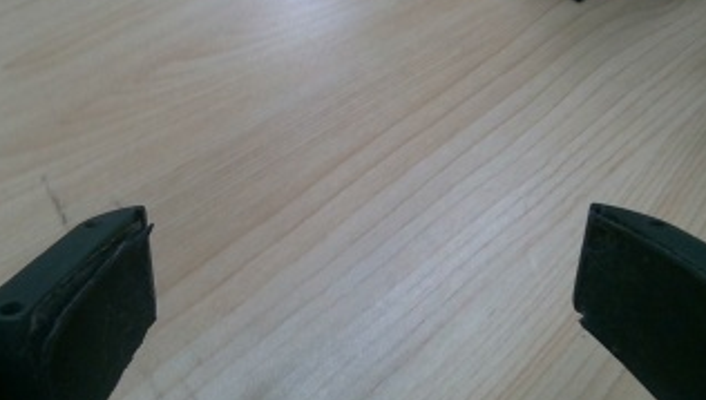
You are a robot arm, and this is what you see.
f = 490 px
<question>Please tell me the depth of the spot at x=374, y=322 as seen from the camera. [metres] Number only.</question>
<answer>0.169</answer>
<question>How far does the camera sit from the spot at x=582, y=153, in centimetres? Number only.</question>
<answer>21.2</answer>
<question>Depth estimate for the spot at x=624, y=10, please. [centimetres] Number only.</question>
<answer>26.4</answer>
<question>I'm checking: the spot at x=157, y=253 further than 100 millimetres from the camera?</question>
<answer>yep</answer>
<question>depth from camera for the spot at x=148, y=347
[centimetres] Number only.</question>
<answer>16.2</answer>
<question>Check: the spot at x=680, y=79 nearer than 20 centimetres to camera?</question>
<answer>nope</answer>
